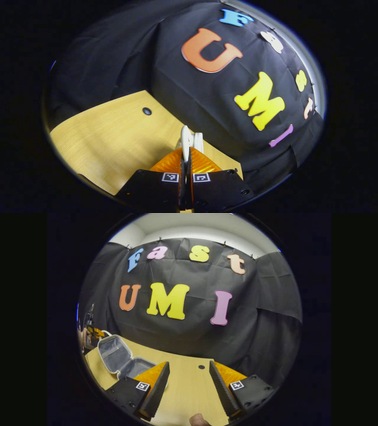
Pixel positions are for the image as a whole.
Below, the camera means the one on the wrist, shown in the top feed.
Depth estimate for the point at (234, 43), please.
(a) 11.3 cm
(b) 35.1 cm
(c) 19.9 cm
(d) 62.0 cm
Answer:
(b)
Depth estimate for the point at (241, 140), please.
(a) 53.9 cm
(b) 77.8 cm
Answer:
(a)
Depth estimate for the point at (197, 79), please.
(a) 387.4 cm
(b) 93.2 cm
(c) 190.0 cm
(d) 45.7 cm
Answer:
(d)
Depth estimate for the point at (193, 57), please.
(a) 41.7 cm
(b) 23.8 cm
Answer:
(a)
Depth estimate for the point at (176, 55), please.
(a) 28.0 cm
(b) 42.4 cm
Answer:
(b)
Depth estimate for the point at (191, 123), please.
(a) 110.3 cm
(b) 216.4 cm
(c) 56.2 cm
Answer:
(c)
How much distance lies between the point at (176, 55) and the point at (241, 140), point to point?
(a) 72.6 cm
(b) 39.0 cm
(c) 135.0 cm
(d) 21.0 cm
Answer:
(a)
Compute the depth of the point at (247, 92) in camera coordinates.
(a) 27.5 cm
(b) 43.2 cm
Answer:
(b)
